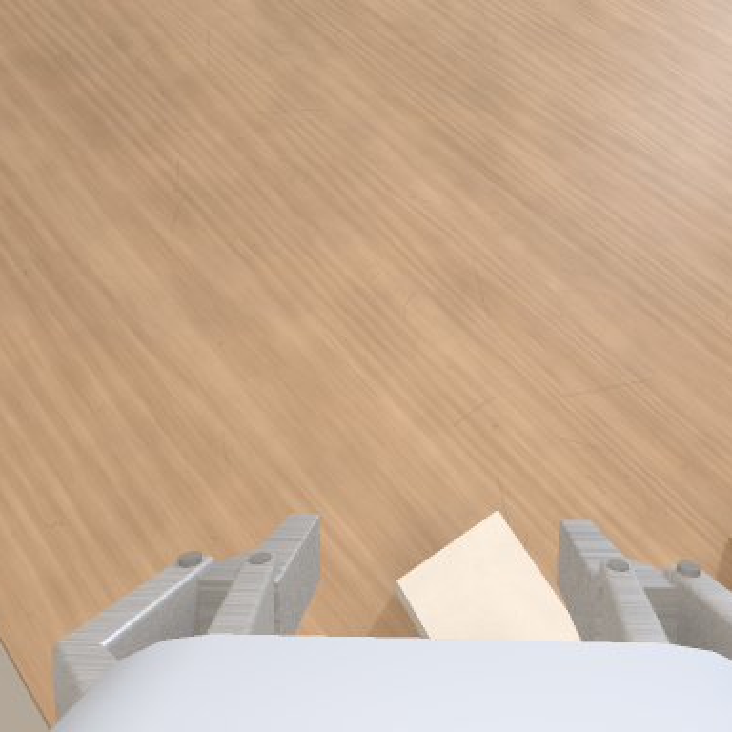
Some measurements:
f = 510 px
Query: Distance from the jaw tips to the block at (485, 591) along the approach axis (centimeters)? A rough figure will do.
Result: 6 cm
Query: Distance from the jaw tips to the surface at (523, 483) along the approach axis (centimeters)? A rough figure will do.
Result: 16 cm
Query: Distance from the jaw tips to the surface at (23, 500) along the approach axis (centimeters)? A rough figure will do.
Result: 13 cm
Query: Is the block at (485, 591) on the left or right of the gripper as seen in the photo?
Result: right
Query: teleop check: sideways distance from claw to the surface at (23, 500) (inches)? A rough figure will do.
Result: left: 9 in
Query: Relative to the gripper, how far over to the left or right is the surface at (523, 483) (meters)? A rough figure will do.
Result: right: 0.05 m
